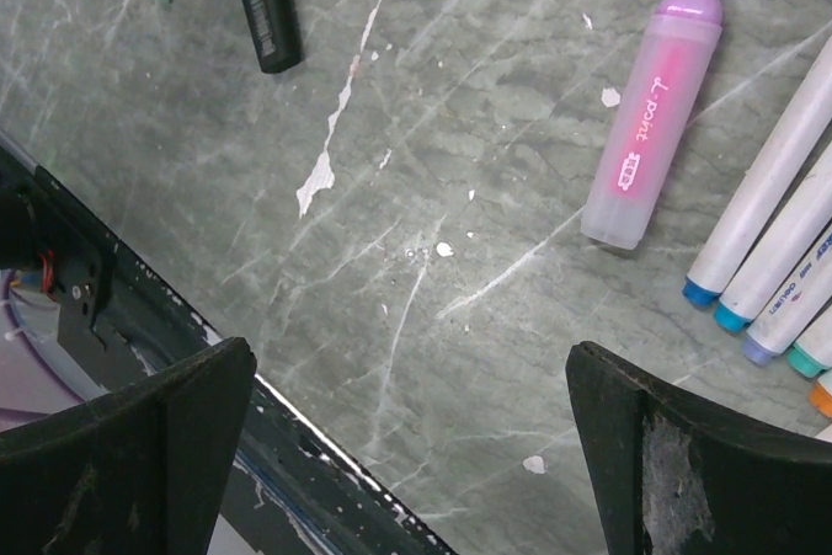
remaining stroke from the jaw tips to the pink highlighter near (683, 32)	9.5 cm
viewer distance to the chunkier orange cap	17.6 cm
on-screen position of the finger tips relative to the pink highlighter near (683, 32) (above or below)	below
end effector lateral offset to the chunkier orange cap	13.6 cm right
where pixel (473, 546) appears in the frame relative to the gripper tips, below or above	below
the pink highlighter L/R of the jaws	right
